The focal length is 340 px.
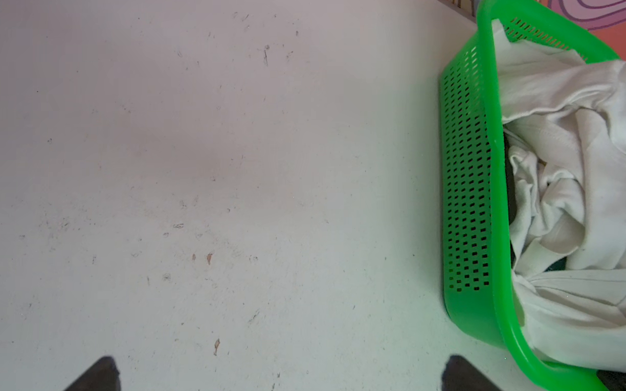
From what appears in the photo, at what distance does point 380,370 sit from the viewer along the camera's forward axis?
32.2 cm

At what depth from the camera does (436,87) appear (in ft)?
1.483

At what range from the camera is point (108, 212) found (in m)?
0.251

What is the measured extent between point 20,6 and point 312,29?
10.77 inches

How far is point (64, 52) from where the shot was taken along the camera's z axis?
0.857 feet

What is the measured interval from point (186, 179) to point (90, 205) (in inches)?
2.93

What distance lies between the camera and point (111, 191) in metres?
0.255

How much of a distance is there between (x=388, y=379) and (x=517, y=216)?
187mm

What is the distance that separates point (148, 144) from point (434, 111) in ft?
1.102

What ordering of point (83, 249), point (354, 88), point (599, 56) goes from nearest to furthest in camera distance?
point (83, 249) → point (354, 88) → point (599, 56)

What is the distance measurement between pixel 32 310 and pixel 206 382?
0.130 meters

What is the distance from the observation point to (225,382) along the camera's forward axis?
0.261 m

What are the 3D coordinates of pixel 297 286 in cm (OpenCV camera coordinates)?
(-1.5, 7.5, 30.5)

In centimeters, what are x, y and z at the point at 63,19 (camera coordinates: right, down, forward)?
(-21.1, -13.9, 26.6)

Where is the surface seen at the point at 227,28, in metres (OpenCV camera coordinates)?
(-0.087, -0.158, 0.335)

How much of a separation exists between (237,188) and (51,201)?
141 millimetres

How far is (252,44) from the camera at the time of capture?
344 mm

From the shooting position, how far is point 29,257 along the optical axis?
8.75 inches

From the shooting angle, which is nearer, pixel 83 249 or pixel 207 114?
pixel 83 249

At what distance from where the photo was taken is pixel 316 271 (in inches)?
12.46

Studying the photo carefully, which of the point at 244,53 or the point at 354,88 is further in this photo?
the point at 354,88

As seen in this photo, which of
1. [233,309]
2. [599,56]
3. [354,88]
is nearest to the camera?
[233,309]

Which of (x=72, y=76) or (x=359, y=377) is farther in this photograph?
(x=359, y=377)
